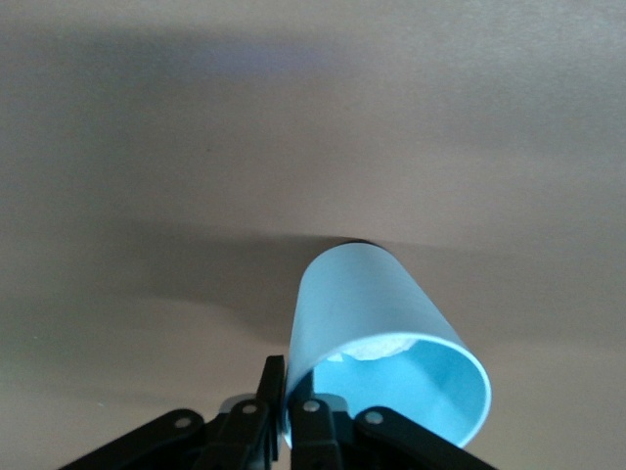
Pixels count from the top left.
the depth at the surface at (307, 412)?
Approximately 113 millimeters.
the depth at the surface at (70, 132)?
Approximately 187 millimeters.
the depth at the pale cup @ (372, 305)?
Approximately 143 millimeters.
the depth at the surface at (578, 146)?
Approximately 170 millimeters.
